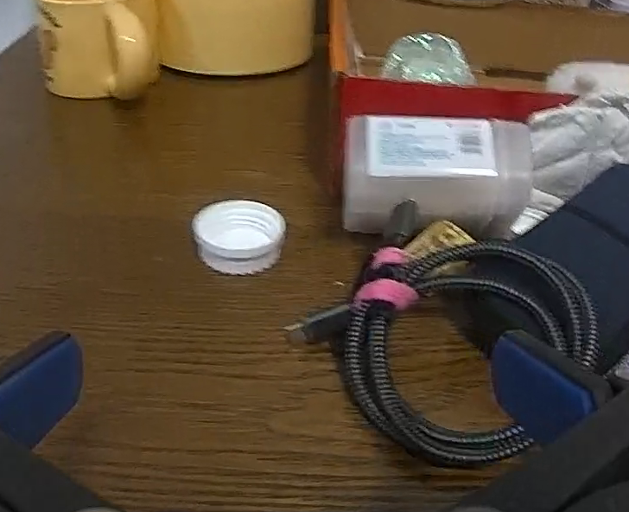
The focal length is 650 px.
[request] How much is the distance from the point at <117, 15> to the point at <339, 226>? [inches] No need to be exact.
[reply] Approx. 9 inches
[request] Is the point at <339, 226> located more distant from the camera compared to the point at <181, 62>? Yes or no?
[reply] No
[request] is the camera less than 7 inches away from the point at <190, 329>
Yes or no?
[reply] No
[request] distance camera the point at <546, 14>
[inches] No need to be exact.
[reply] Approx. 19 inches
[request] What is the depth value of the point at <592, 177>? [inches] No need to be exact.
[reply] Approx. 13 inches
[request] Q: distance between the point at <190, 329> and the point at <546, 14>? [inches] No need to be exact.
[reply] Approx. 16 inches
